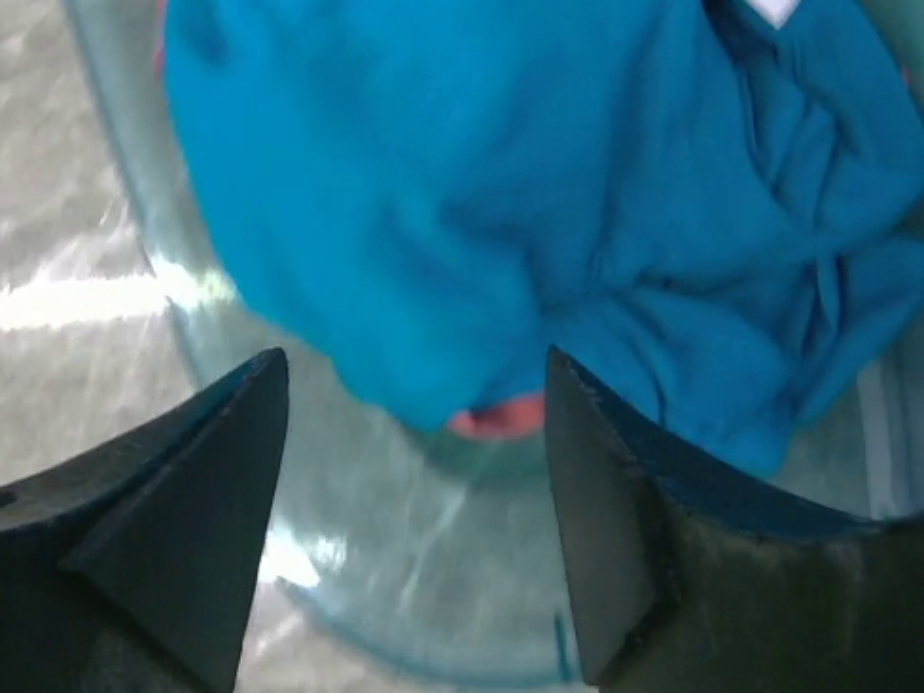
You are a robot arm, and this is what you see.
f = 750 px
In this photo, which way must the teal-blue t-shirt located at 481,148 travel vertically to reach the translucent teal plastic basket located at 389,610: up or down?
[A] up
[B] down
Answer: [B]
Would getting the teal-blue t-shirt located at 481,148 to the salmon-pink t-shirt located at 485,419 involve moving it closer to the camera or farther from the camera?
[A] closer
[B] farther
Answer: [B]
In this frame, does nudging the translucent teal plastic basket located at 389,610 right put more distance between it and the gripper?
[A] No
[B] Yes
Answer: [A]
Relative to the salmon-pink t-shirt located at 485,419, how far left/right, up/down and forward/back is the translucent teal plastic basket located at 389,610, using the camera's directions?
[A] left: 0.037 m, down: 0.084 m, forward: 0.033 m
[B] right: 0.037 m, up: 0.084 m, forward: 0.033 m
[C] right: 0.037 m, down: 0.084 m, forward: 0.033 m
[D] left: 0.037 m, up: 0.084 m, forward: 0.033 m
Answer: [A]
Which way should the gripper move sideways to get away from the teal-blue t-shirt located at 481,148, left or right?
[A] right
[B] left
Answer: [B]
